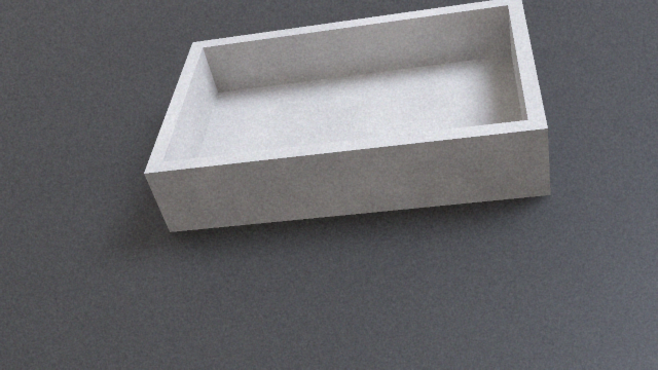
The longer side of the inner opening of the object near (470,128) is 10.5 centimeters.
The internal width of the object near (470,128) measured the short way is 6.3 centimeters.
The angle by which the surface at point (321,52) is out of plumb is 0 deg.
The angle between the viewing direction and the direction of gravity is 51 deg.
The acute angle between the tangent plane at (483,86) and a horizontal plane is 0 deg.
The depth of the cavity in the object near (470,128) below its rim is 1.9 centimeters.
